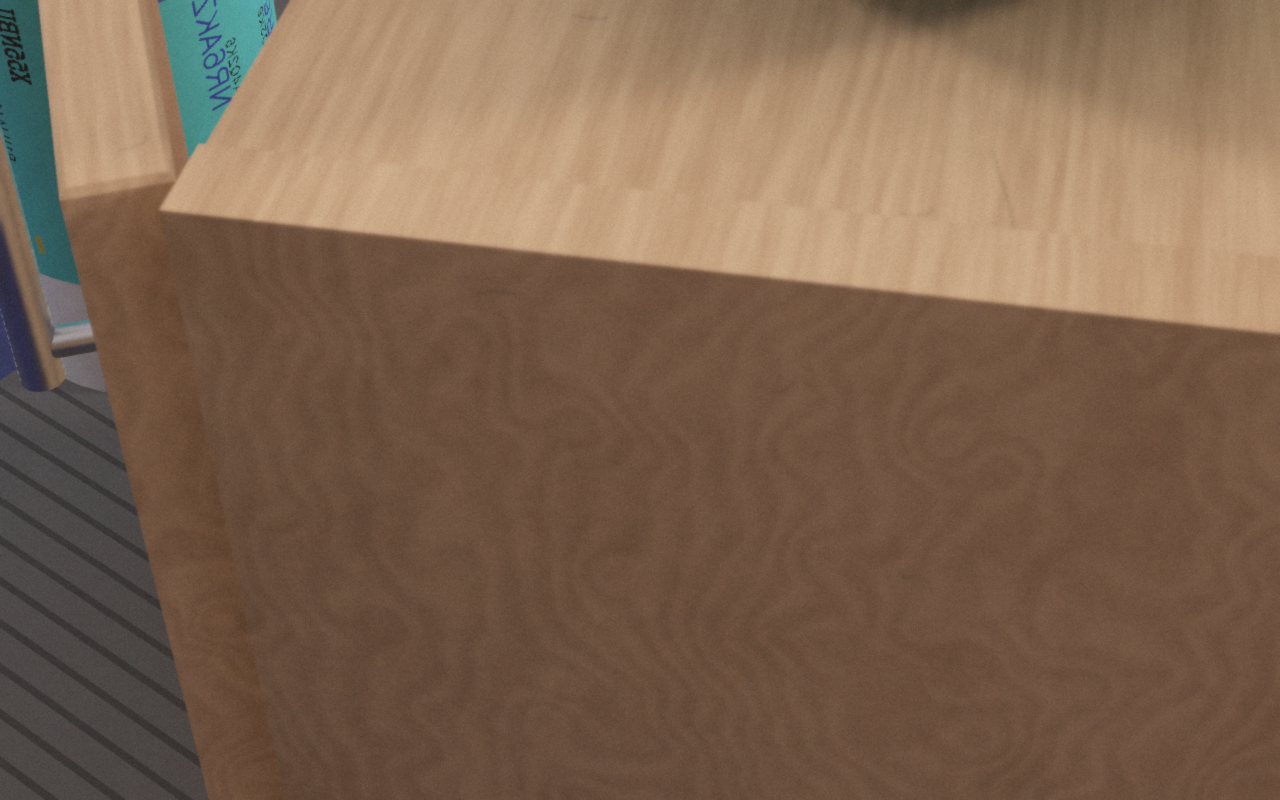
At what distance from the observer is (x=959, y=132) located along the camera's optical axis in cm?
27.2

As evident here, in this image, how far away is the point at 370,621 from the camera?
30.7 centimetres

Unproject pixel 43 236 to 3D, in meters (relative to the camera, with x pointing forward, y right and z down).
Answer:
(0.608, -0.162, -0.045)

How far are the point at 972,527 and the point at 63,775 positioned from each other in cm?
33.2

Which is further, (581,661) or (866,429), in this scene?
(581,661)

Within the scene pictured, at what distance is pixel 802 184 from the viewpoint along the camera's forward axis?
0.869 ft

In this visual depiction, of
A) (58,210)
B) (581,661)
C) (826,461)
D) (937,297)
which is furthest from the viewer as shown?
(58,210)

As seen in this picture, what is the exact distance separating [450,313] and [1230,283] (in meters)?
0.09

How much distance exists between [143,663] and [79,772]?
3.6 cm

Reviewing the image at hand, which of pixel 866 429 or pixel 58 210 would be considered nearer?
pixel 866 429

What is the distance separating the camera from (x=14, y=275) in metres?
0.51

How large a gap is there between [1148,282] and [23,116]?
0.40 m

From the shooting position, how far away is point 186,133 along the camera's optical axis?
1.929ft

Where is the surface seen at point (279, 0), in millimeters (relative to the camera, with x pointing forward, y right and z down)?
(2305, -372, -413)

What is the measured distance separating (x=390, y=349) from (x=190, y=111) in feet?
1.09

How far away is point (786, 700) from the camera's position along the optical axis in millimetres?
300

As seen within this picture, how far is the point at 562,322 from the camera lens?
262 mm

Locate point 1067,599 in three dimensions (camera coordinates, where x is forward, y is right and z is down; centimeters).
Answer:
(27.6, 5.3, 2.5)

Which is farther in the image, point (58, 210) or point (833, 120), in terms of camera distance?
point (58, 210)

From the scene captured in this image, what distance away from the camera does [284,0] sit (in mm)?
2305

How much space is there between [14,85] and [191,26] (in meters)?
0.05

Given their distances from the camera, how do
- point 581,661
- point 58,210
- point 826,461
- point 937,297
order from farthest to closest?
point 58,210 > point 581,661 > point 826,461 > point 937,297

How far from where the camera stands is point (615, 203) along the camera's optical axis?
0.861 feet
